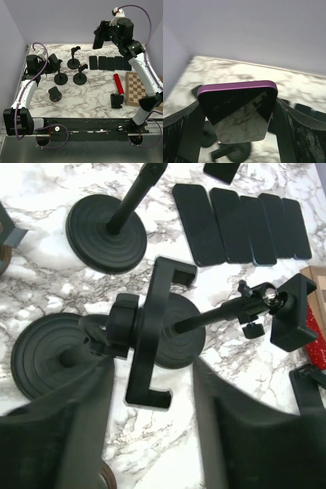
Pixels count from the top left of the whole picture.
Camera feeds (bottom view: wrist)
Q: i need the depth for the phone stand seen at (152, 339)
I need it in centimetres.
A: 13.0
Q: How far do you reckon the spot at pixel (261, 346) is from the phone stand seen at (152, 339)? I need it in centimetres.
A: 40.4
Q: Can you tell how far the spot at pixel (82, 231) is from the camera? I need it in centimetres.
A: 34.0
